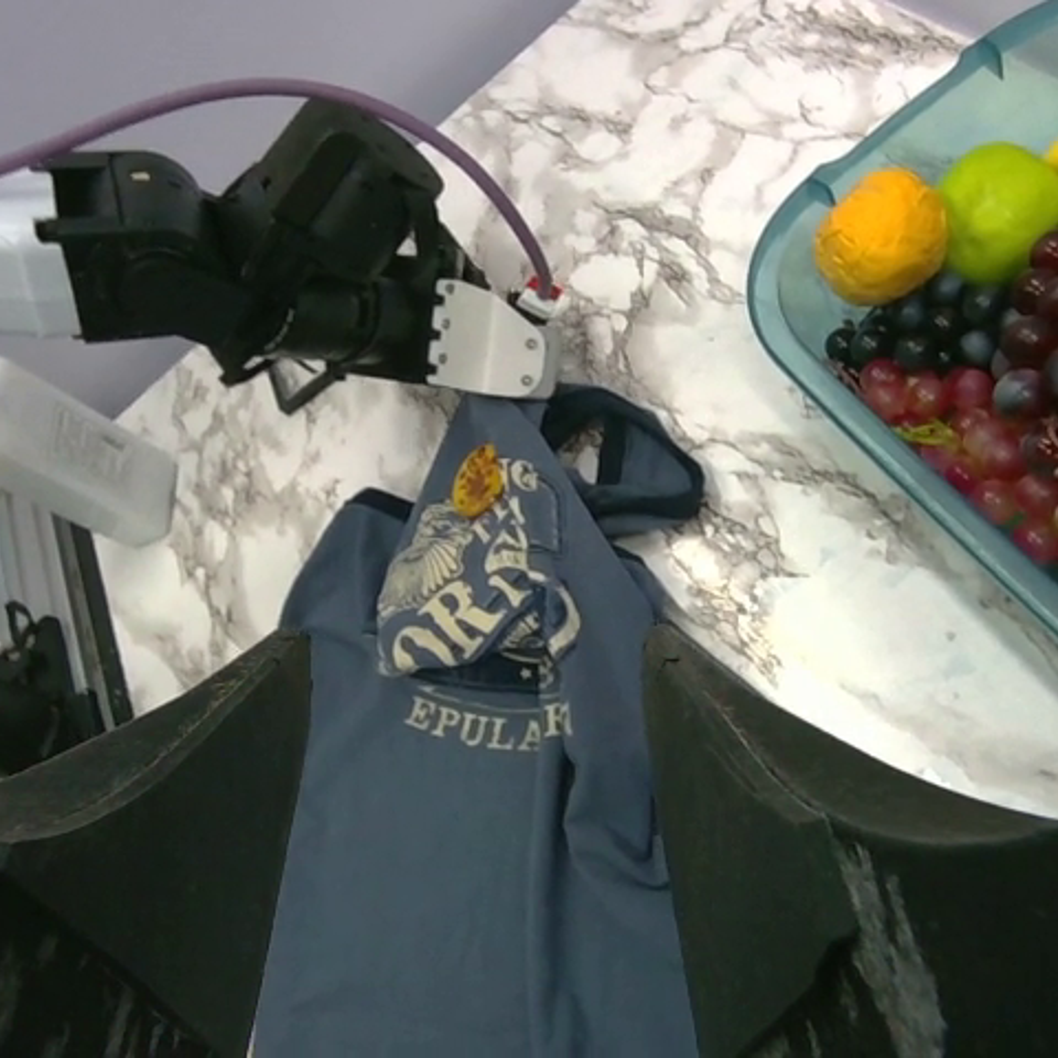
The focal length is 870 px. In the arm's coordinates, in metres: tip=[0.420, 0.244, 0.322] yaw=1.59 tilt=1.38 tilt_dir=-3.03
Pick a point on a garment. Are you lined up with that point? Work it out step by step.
Garment: pixel (474, 909)
Spot straight below the gripper: (787, 857)
Error right in the picture ≈ -0.161 m
Error up in the picture ≈ -0.014 m
Picture right, in the arm's axes = (cos(yaw), sin(yaw)) = (cos(1.59), sin(1.59)) = (-0.019, 1.000)
Picture up, in the arm's axes = (-sin(yaw), cos(yaw)) = (-1.000, -0.019)
Move = error right * picture right + error up * picture up = -0.161 * (-0.019, 1.000) + (-0.014) * (-1.000, -0.019) = (0.017, -0.161) m
New position = tip + move = (0.420, 0.244) + (0.017, -0.161) = (0.437, 0.083) m
Length of the move = sqrt(0.017^2 + (-0.161)^2) = 0.162 m
Lined up (within 0.02 m)? 0.162 >= 0.02, so no
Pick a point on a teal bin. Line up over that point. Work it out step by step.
Teal bin: pixel (1043, 71)
Spot straight below the gripper: (787, 857)
Error right in the picture ≈ 0.189 m
Error up in the picture ≈ 0.339 m
Picture right, in the arm's axes = (cos(yaw), sin(yaw)) = (cos(1.59), sin(1.59)) = (-0.019, 1.000)
Picture up, in the arm's axes = (-sin(yaw), cos(yaw)) = (-1.000, -0.019)
Move = error right * picture right + error up * picture up = 0.189 * (-0.019, 1.000) + 0.339 * (-1.000, -0.019) = (-0.343, 0.183) m
New position = tip + move = (0.420, 0.244) + (-0.343, 0.183) = (0.077, 0.427) m
Length of the move = sqrt((-0.343)^2 + 0.183^2) = 0.389 m
Lined up before the move (within 0.02 m)? 0.389 >= 0.02, so no
